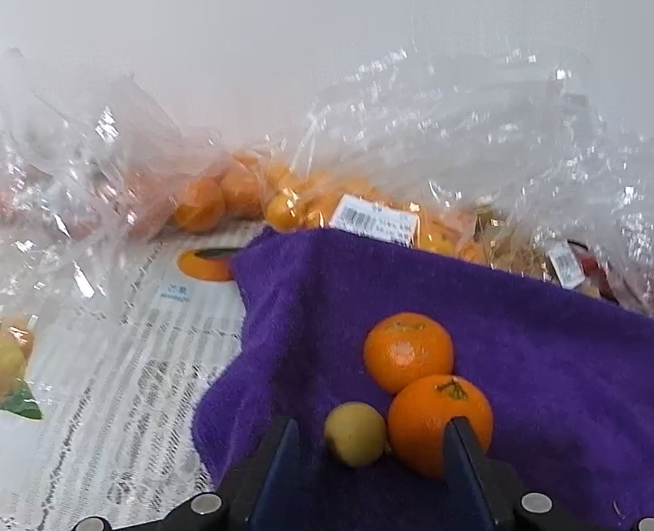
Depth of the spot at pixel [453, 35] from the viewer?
About 31.3 cm.
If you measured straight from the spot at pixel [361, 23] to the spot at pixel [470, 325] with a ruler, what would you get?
Somewhere around 27.1 cm.
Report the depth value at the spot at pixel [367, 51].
Roughly 32.4 cm.
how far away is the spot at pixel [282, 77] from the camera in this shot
Close to 33.6 cm.
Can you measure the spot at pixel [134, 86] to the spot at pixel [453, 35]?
It comes to 26.8 cm.
